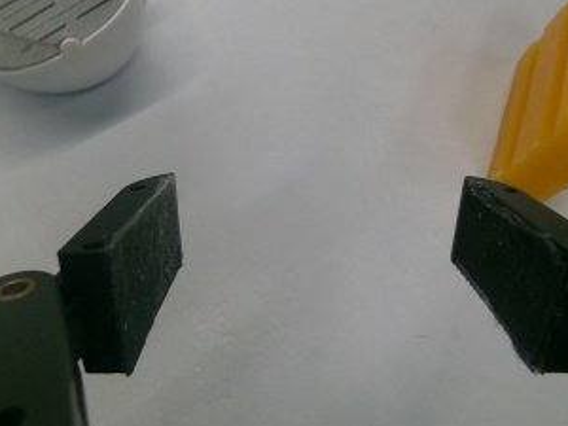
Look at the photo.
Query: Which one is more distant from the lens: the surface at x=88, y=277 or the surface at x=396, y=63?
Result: the surface at x=396, y=63
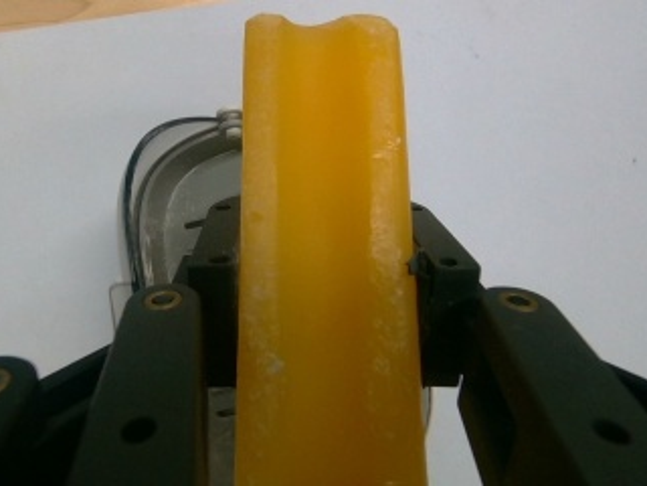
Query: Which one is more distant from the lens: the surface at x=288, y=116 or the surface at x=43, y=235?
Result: the surface at x=43, y=235
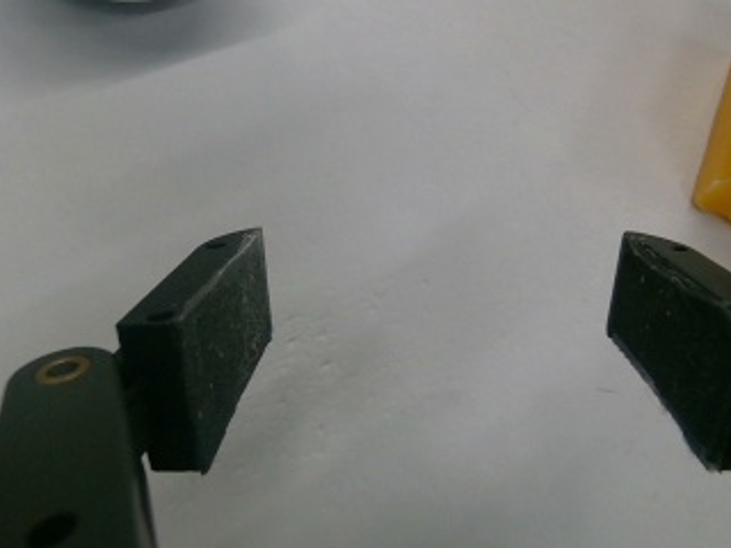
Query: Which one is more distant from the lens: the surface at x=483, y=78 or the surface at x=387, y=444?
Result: the surface at x=483, y=78
